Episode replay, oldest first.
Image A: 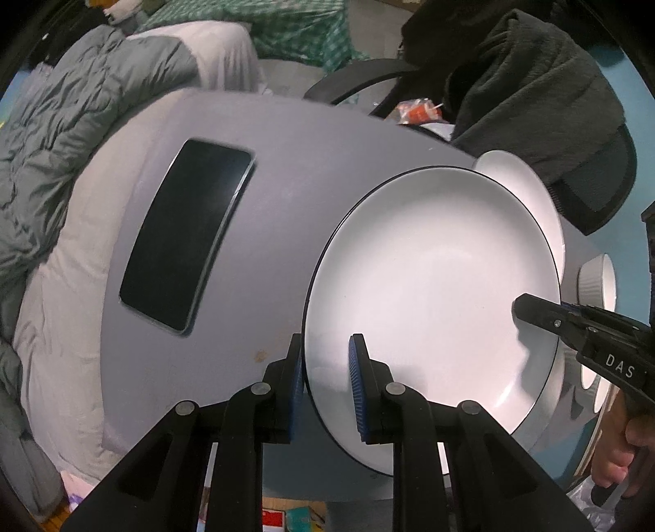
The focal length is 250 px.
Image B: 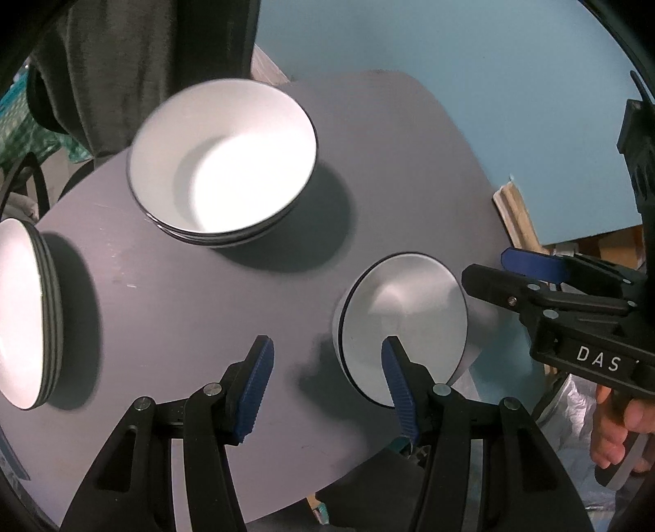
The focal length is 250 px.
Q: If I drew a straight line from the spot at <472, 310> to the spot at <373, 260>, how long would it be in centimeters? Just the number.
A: 13.1
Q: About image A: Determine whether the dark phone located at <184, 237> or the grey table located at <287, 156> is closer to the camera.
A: dark phone
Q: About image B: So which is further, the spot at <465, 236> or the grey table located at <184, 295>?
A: spot at <465, 236>
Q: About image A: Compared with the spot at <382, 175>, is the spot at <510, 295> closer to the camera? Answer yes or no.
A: Yes
